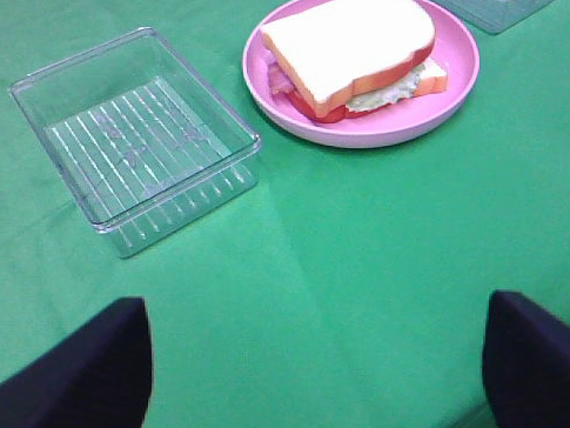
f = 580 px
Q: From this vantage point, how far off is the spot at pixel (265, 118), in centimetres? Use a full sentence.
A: The range from the camera to the spot at pixel (265, 118) is 52 cm.
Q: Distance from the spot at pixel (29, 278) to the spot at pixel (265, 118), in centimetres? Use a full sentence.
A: Measured in 3D, the distance from the spot at pixel (265, 118) to the spot at pixel (29, 278) is 23 cm.
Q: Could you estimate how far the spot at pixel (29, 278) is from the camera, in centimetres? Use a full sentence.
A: In this image, the depth of the spot at pixel (29, 278) is roughly 43 cm.
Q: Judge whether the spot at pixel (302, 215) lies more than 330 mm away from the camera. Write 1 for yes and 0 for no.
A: 1
